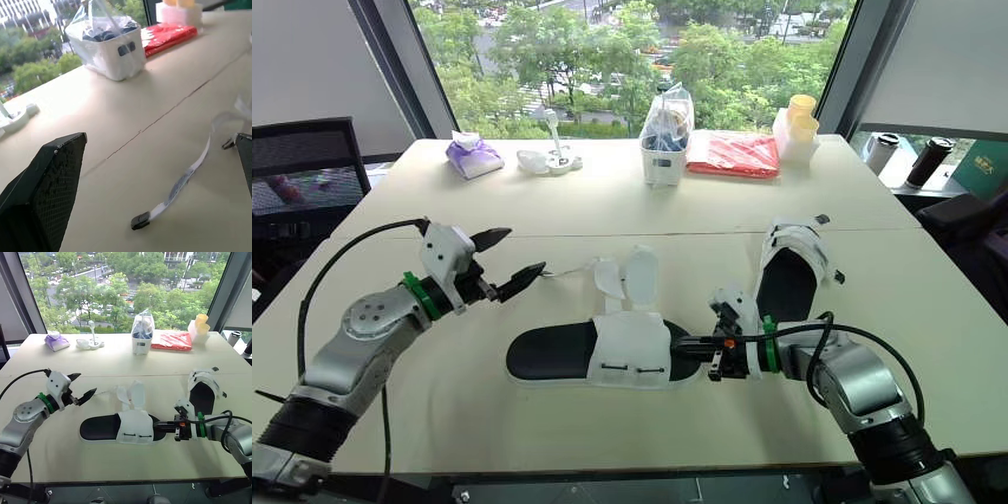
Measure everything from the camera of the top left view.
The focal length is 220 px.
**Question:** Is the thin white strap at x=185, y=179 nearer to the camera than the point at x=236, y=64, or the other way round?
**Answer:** the thin white strap at x=185, y=179

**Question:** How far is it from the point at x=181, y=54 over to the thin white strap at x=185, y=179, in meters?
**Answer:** about 0.368 m

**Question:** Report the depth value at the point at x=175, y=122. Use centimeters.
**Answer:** about 27.6 cm

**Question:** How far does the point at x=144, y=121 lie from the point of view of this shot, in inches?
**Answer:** about 11.9 in

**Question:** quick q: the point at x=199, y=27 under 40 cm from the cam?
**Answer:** no

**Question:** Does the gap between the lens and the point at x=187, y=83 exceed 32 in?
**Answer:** no

